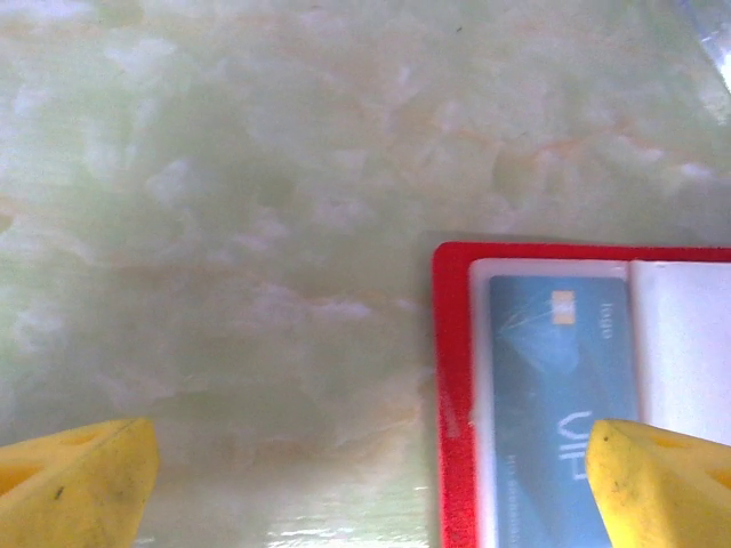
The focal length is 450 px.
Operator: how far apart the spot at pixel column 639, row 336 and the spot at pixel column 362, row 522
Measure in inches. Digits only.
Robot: 4.4
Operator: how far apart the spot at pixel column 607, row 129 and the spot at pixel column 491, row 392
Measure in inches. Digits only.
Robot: 4.3
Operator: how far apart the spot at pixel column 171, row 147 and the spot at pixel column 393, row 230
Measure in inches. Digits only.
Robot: 2.8
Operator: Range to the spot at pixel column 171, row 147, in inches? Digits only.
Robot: 5.2
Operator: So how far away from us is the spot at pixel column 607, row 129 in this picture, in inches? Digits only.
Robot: 6.7
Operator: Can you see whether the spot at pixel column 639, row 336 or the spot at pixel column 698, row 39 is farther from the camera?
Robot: spot at pixel column 698, row 39
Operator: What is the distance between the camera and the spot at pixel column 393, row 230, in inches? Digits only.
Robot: 5.7
